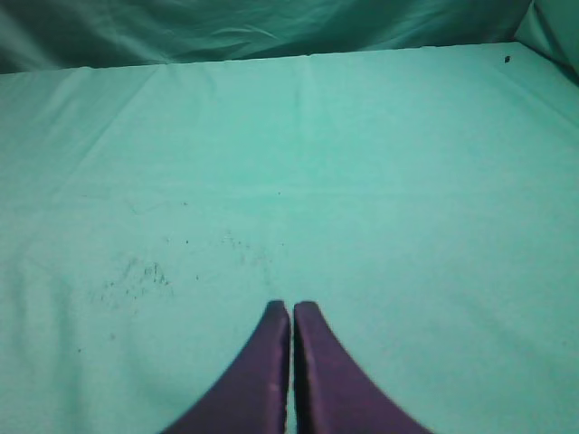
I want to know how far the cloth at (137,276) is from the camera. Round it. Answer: 33 cm
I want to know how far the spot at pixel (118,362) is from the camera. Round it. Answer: 27 cm
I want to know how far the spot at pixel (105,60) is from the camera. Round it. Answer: 74 cm
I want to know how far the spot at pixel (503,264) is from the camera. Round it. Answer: 31 cm
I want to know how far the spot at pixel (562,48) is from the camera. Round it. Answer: 54 cm
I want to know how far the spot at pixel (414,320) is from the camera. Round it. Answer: 28 cm
